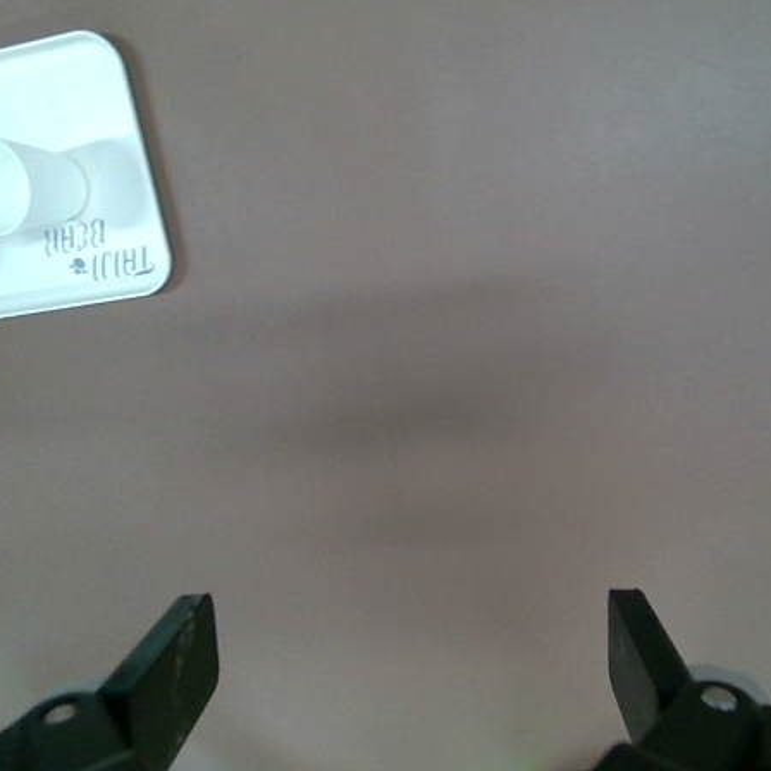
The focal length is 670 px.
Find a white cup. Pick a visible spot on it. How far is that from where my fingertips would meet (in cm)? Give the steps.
Where the fingertips would meet: at (412, 603), depth ≈ 16.4 cm
White cup: at (2, 186), depth ≈ 52.9 cm
Ahead = object depth − fingertip depth = 52.9 − 16.4 = 36.5 cm
Right of the fingertips ≈ -35.4 cm
Down from the fingertips ≈ -20.0 cm
Distance = √(ahead² + right² + down²) = √(36.5² + (-35.4)² + (-20.0)²) = 54.6 cm
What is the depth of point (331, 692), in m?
0.67
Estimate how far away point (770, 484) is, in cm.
55.0
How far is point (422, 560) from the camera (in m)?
0.62
